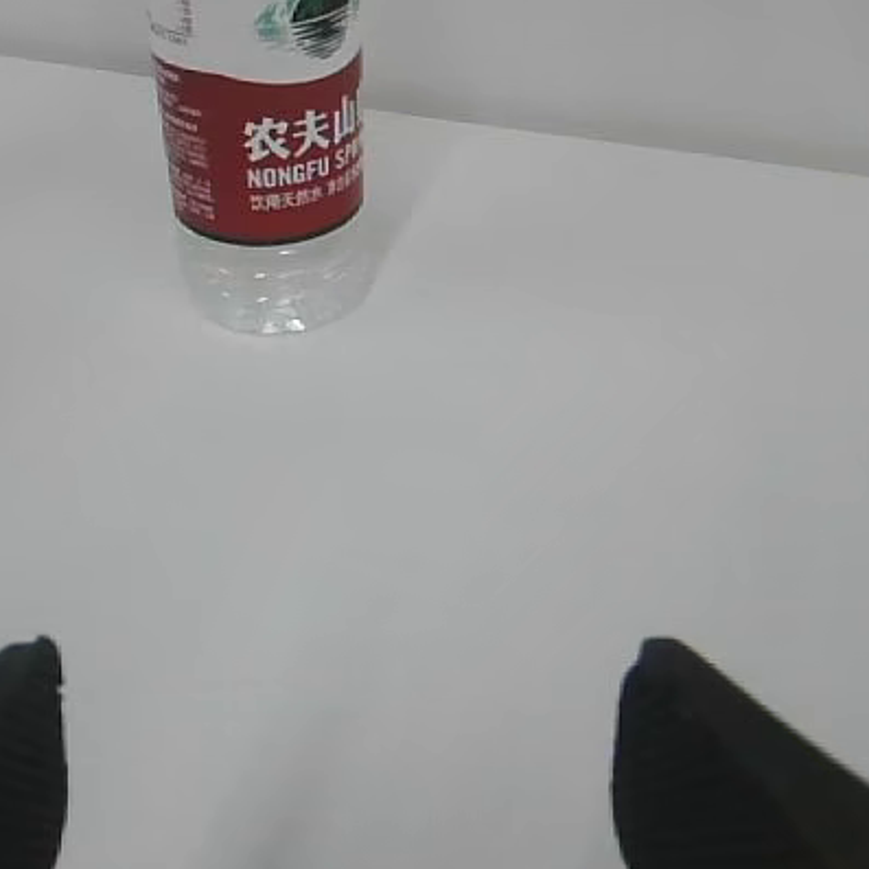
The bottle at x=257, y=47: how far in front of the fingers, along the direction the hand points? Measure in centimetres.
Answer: 21.3 centimetres
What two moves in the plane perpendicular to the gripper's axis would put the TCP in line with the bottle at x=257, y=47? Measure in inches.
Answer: 0.7 inches left, 2.1 inches up
